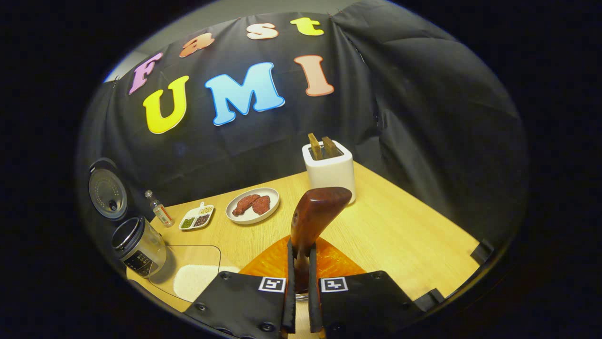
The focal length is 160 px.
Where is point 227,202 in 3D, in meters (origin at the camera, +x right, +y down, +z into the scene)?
(-0.320, 0.161, 0.593)

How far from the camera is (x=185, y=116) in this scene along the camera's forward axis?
0.56m

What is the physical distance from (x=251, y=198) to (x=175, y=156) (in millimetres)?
518

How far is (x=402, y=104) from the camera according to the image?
0.58 m

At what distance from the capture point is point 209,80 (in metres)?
0.54

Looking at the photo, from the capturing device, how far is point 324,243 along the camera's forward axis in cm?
11.6

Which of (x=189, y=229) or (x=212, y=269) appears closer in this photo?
(x=212, y=269)

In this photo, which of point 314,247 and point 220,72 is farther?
point 220,72

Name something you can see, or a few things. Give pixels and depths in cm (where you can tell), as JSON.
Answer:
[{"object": "clear tray", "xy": [187, 268]}, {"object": "wooden spoon", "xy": [314, 219], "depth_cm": 8.6}, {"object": "rice cooker", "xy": [134, 245]}, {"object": "desk", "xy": [400, 235], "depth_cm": 27.5}]

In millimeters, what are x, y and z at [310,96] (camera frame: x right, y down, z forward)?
(46, -436, 714)

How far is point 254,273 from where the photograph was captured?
0.07 metres

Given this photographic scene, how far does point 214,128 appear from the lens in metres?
0.63

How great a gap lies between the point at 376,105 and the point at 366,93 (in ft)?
0.32

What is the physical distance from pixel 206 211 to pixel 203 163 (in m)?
0.28

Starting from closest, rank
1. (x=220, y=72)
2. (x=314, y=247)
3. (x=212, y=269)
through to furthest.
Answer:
1. (x=314, y=247)
2. (x=212, y=269)
3. (x=220, y=72)

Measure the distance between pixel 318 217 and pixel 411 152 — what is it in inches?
31.48

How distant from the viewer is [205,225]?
1.478 ft

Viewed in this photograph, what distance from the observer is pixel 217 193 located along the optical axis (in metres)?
0.72
